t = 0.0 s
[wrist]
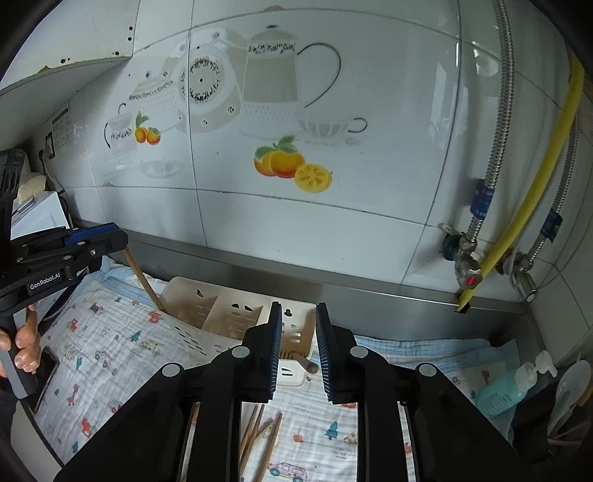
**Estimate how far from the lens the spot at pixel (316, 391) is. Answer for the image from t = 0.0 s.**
29.8 cm.

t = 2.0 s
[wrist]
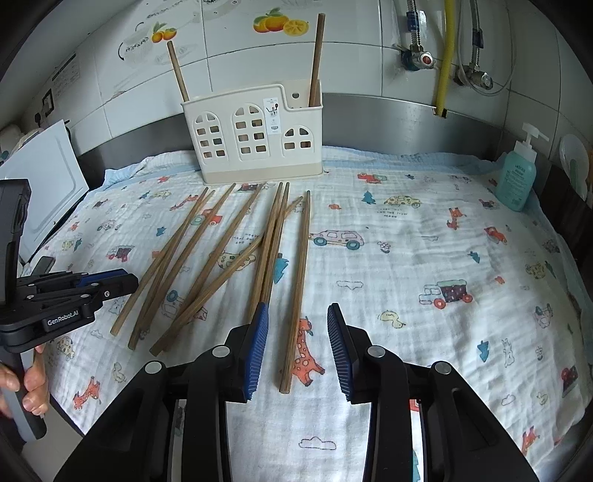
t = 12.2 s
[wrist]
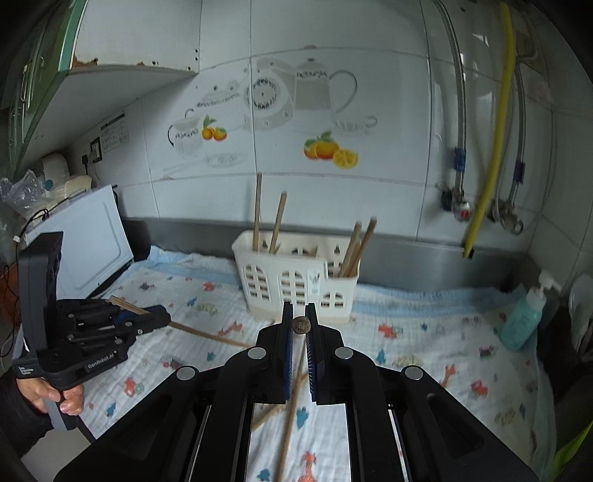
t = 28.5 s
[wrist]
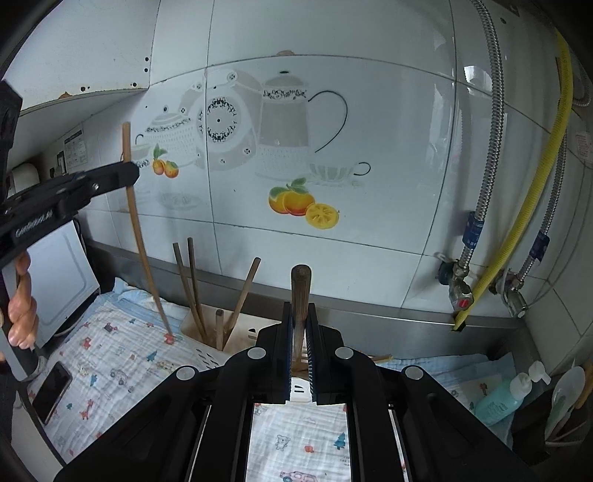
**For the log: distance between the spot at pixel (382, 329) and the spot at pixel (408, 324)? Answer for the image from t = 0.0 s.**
4.7 cm.

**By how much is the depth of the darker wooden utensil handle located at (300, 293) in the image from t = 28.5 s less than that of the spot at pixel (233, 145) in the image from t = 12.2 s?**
31.5 cm.

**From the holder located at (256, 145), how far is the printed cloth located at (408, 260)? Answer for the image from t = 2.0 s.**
23.9 cm.

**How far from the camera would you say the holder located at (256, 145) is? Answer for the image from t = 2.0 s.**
28.5 cm.

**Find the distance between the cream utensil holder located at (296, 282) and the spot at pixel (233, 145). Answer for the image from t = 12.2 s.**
30.3 cm.

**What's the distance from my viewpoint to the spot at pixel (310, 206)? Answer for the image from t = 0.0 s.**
29.2 cm.

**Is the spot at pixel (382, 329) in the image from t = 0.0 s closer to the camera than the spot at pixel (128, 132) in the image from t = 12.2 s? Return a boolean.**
True

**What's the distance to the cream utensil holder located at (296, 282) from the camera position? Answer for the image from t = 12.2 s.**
34.0 cm.

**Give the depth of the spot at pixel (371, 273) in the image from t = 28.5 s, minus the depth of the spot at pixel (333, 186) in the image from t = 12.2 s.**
-7.8 cm.

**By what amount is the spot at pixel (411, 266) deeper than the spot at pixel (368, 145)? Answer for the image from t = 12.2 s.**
6.3 cm.

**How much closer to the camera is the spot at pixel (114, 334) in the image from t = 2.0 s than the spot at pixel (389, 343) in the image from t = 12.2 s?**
18.0 cm.

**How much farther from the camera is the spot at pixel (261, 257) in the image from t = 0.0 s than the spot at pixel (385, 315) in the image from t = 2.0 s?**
20.2 cm.

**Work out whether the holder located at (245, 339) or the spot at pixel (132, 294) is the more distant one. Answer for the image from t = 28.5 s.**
The spot at pixel (132, 294).

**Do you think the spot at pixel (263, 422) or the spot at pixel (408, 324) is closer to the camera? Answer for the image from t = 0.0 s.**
The spot at pixel (263, 422).

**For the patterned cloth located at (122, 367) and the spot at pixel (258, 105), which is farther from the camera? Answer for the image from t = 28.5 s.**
The patterned cloth located at (122, 367).

